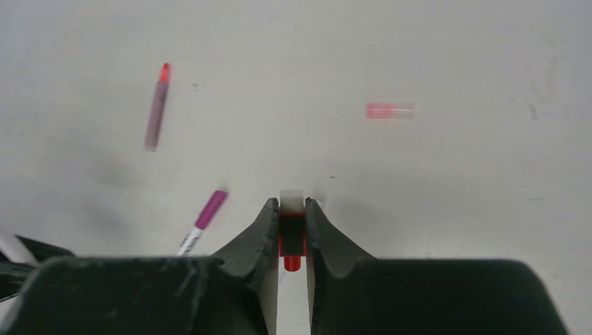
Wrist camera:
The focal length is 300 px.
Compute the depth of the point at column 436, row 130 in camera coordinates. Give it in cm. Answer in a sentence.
Measured from the camera, the point at column 436, row 130 is 25.4 cm away.
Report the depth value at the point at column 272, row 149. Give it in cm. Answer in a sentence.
Looking through the camera, the point at column 272, row 149 is about 29.3 cm away.
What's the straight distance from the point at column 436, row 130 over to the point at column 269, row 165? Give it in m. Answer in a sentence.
The direct distance between the point at column 436, row 130 and the point at column 269, row 165 works out to 0.152 m.
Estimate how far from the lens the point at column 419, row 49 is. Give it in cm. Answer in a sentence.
The point at column 419, row 49 sits 27.3 cm from the camera.
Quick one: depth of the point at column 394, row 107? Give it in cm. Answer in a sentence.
Relative to the camera, the point at column 394, row 107 sits at a depth of 26.8 cm.
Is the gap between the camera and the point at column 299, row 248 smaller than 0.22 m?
yep
